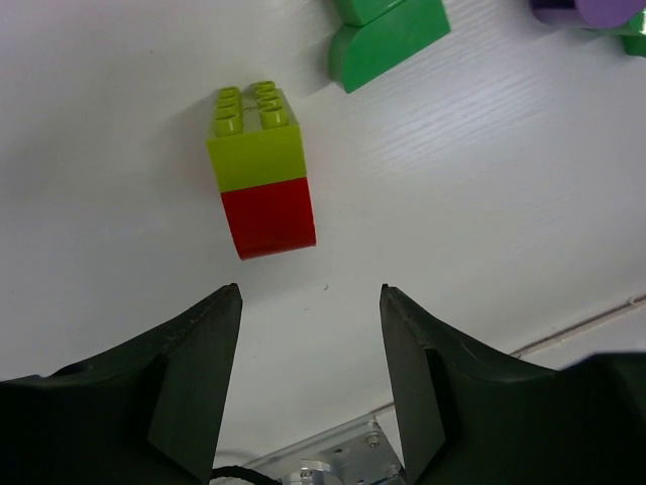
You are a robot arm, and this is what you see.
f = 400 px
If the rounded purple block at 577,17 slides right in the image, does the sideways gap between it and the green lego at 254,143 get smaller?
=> No
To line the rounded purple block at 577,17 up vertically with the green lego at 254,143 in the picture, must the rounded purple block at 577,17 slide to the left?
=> Yes
